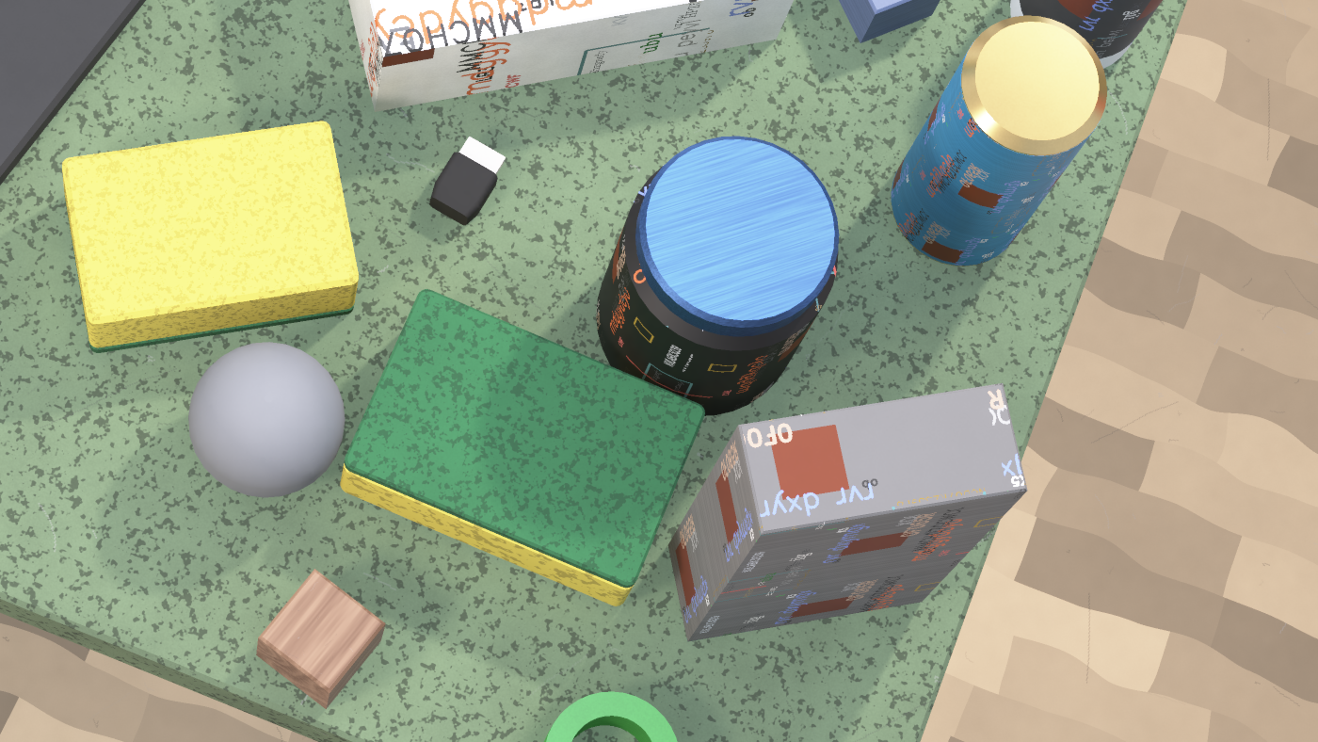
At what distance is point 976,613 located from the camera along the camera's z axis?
2.072 meters

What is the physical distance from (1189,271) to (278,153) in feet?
3.327

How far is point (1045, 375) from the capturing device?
131.8 cm

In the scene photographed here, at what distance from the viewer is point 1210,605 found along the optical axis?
2094 millimetres

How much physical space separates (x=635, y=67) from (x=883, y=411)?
259 mm

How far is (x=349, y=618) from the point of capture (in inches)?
48.09

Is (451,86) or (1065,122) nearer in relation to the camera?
(1065,122)

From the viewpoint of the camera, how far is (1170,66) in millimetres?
2194

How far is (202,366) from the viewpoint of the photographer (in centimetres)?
127.4

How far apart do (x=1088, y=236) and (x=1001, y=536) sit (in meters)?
0.768

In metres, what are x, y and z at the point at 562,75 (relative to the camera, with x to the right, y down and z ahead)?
(-0.037, -0.115, 1.323)

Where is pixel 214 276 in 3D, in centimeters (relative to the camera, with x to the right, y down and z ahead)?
(-16.2, -3.5, 124.3)

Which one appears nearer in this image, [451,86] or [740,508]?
[740,508]

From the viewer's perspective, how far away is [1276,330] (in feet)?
7.059

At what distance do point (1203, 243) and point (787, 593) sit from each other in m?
1.005

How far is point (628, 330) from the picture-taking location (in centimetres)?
124.4
